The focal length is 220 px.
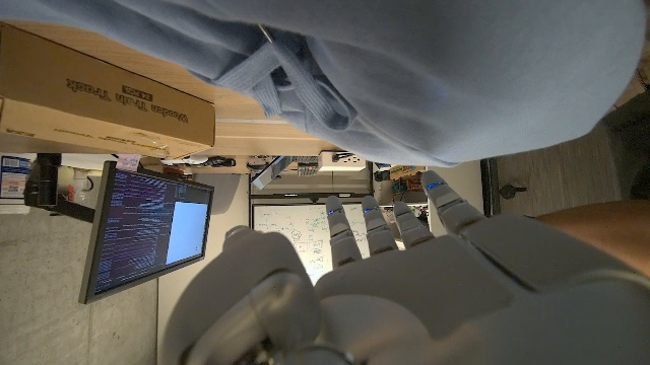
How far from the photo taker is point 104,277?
0.656 meters

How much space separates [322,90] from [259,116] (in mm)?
303

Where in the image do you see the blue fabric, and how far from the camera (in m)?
(427,71), 0.101 m

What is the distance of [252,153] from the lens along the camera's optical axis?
0.692m

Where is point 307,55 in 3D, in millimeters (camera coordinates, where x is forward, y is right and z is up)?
(138, -12, 78)

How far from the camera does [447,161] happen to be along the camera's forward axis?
0.207 meters

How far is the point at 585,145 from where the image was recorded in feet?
3.875

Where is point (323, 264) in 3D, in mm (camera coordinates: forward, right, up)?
(2178, -25, -626)

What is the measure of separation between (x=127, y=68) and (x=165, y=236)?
31.60 inches

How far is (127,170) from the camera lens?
2.290 feet

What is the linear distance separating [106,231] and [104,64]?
0.592m

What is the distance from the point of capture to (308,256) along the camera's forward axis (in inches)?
85.04

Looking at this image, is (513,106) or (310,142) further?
(310,142)

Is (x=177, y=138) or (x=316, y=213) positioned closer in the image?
(x=177, y=138)

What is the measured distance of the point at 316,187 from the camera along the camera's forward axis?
2267mm

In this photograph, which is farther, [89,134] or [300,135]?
[300,135]

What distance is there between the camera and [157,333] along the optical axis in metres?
2.107

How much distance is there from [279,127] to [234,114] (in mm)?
95
